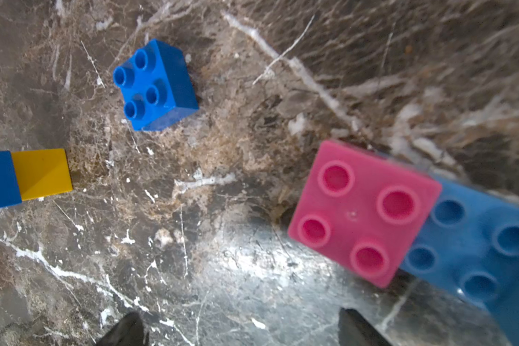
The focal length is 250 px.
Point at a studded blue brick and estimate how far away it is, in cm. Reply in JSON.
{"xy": [153, 80], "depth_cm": 12.0}
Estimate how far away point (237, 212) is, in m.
0.135
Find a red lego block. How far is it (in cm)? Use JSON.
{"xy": [368, 201], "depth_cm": 6.9}
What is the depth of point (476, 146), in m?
0.086
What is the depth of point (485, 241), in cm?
7.5
